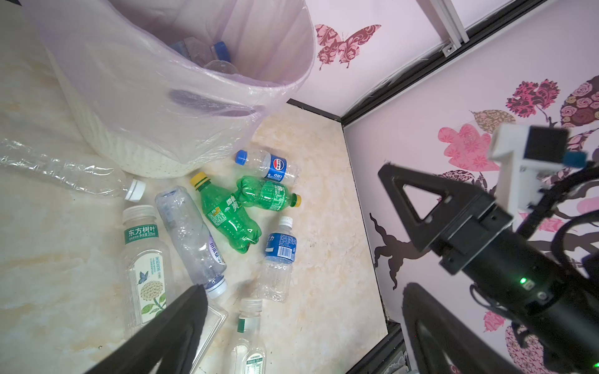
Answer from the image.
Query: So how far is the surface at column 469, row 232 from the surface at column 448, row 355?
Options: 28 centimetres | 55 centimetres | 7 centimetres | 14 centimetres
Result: 14 centimetres
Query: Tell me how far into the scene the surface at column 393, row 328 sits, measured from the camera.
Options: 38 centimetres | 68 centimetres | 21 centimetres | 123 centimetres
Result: 68 centimetres
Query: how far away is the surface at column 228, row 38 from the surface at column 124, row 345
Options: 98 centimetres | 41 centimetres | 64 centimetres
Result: 41 centimetres
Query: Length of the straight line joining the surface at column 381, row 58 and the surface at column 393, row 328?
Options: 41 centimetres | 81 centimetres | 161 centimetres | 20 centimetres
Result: 81 centimetres
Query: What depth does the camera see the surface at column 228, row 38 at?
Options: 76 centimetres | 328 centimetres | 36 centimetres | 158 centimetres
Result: 36 centimetres
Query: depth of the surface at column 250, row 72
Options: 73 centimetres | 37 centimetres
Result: 37 centimetres
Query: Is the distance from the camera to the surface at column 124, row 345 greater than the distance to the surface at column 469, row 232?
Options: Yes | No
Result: No
